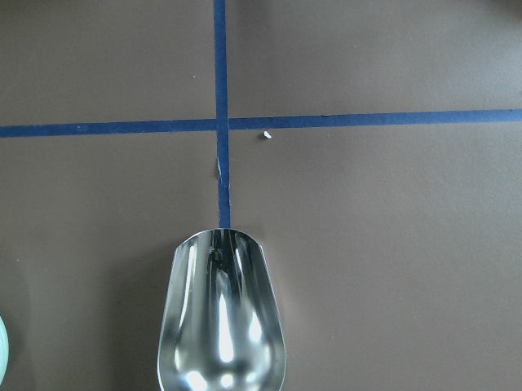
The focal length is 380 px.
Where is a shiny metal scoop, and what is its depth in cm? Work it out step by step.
Pixel: (222, 342)
Edge pixels: (165, 309), (276, 309)
Size in pixels = 276 - 165 = 111 px
Real size ≈ 8.8 cm
Distance from the camera = focal length * real size / size in pixels = 380 * 8.8 / 111 = 30.1 cm
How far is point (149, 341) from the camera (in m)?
0.33
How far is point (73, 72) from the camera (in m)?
0.32
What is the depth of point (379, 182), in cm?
32.2
